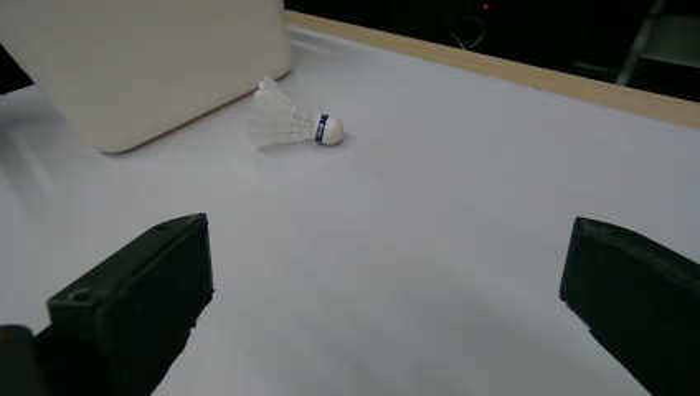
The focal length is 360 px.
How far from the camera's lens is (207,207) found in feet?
0.94

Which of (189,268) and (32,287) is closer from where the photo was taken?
(189,268)

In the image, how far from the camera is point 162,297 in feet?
0.20

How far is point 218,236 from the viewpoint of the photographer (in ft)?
0.86

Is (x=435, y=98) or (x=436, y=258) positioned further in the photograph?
(x=435, y=98)

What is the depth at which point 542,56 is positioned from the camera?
149.9cm

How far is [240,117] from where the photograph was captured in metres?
0.38

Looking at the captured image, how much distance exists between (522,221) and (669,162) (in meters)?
0.14

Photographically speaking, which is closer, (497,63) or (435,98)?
(435,98)

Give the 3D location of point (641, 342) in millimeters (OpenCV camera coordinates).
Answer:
(54, 27, 66)

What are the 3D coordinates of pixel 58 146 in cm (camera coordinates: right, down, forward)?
(-30.5, -5.4, 37.4)

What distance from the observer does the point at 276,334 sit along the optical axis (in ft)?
0.67

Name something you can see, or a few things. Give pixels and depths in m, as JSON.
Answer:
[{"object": "white shuttlecock", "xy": [293, 126], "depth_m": 0.318}]

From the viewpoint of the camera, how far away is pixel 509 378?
0.17m

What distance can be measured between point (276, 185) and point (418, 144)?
0.13 metres

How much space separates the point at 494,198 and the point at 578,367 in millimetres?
121

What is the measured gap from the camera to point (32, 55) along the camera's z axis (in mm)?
269

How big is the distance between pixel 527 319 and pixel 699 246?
0.12 metres
